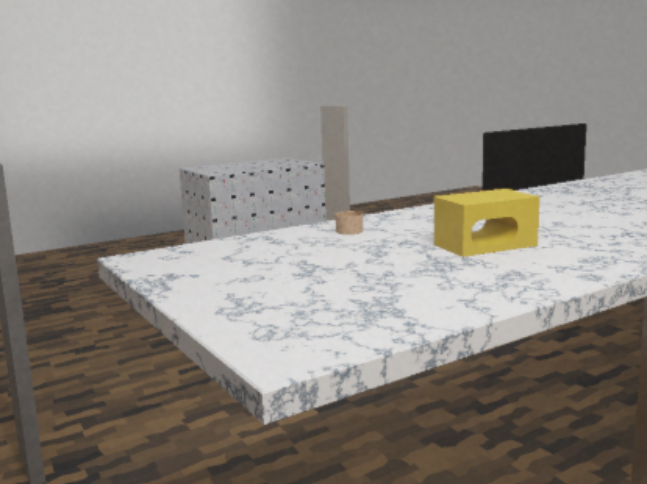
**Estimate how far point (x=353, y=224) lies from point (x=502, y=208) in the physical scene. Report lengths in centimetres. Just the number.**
23.8

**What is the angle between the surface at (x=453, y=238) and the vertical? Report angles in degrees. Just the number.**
0

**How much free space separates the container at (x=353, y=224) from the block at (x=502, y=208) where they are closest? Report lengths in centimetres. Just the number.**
13.3

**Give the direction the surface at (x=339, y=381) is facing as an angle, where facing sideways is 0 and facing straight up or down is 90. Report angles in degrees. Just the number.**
0

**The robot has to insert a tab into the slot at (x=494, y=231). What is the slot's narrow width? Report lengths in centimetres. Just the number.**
3.6

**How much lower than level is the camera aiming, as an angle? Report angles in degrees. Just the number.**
14

